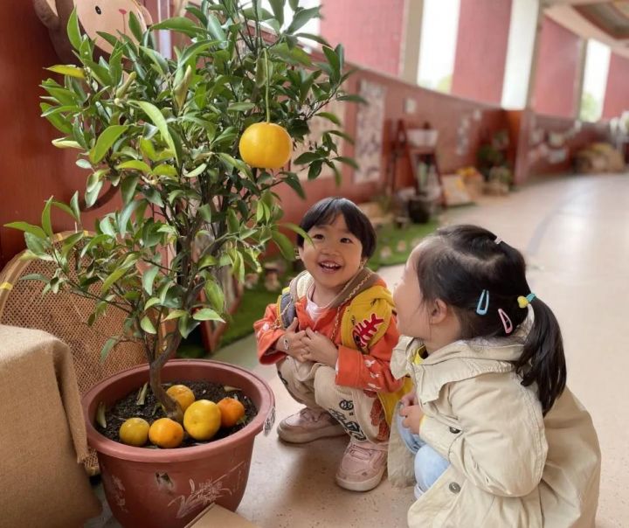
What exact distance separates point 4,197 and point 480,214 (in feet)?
16.2

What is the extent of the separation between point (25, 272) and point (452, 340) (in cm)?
95

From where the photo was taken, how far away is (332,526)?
1271 millimetres

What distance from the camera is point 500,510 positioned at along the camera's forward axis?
3.41ft

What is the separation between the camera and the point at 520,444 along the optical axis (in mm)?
968

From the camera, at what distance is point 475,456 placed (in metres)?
1.01

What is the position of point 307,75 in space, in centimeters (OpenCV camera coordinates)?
(-1, -35, 100)

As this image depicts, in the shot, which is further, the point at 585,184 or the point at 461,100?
the point at 585,184

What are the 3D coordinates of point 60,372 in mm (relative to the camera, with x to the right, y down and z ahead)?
(-470, 201, 1007)

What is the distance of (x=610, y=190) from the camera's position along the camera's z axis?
26.5 ft

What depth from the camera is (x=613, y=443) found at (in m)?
1.62

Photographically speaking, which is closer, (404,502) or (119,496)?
(119,496)

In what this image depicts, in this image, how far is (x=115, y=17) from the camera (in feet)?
4.09

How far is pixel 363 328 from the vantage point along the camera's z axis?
1.37 m

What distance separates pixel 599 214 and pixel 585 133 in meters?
6.16

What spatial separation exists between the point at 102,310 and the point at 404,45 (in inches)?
188

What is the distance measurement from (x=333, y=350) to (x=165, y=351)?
42 cm

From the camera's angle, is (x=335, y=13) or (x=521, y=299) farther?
(x=335, y=13)

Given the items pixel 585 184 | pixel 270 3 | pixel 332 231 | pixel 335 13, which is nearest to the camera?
pixel 270 3

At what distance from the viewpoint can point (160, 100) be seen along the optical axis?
0.91 metres

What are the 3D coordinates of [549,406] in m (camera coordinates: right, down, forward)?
(0.44, 0.27, 1.03)

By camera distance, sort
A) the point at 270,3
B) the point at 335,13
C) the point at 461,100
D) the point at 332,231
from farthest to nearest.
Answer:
the point at 461,100 → the point at 335,13 → the point at 332,231 → the point at 270,3

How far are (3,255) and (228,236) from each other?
626 mm
